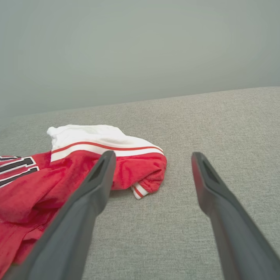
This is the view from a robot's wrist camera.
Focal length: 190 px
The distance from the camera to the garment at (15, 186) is 0.202 meters.
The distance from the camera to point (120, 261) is 0.188 meters.
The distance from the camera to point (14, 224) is 0.205 meters.
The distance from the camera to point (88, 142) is 0.235 meters.
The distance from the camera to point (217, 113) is 0.349 meters.
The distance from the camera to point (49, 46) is 0.588 meters.
